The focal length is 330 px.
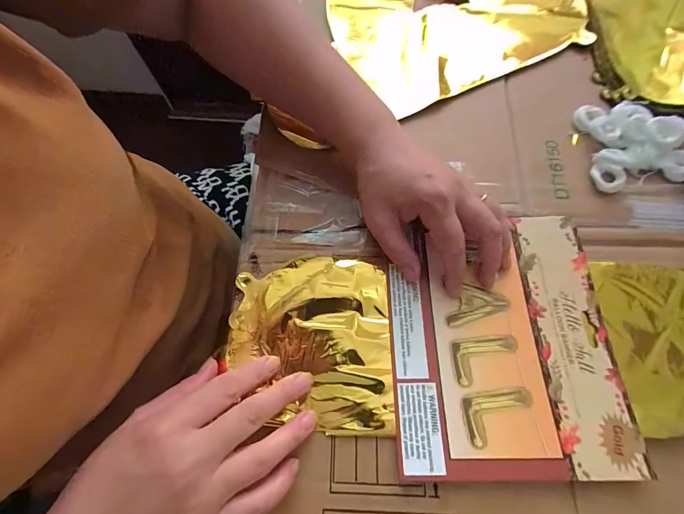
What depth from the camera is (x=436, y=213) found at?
237mm

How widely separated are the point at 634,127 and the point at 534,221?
0.141 meters

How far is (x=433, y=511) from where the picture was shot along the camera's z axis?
218mm

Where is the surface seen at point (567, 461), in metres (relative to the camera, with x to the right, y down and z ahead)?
(0.149, 0.135, 0.219)

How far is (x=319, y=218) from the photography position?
0.301 metres

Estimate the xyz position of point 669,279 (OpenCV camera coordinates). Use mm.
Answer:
(270, 19, 273)

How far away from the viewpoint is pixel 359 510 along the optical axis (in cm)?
21.9

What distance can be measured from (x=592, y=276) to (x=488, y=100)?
19.8cm

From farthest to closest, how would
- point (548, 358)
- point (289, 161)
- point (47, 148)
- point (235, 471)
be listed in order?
point (289, 161) → point (548, 358) → point (235, 471) → point (47, 148)

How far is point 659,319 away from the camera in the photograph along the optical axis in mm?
261

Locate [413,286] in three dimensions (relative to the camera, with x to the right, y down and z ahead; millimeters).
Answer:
(59, 24, 270)

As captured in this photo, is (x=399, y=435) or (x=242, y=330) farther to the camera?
(x=242, y=330)

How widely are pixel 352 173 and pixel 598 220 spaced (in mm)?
223

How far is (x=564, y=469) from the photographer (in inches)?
8.55

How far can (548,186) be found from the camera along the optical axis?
309mm

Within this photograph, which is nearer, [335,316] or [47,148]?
[47,148]

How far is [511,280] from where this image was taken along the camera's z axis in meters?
0.269

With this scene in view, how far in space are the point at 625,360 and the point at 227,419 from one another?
28.9cm

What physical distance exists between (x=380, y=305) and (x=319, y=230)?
0.284 feet

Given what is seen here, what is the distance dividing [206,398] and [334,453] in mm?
97

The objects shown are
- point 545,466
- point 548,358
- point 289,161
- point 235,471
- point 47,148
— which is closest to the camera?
point 47,148

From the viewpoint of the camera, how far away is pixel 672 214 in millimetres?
298

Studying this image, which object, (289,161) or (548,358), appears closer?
(548,358)
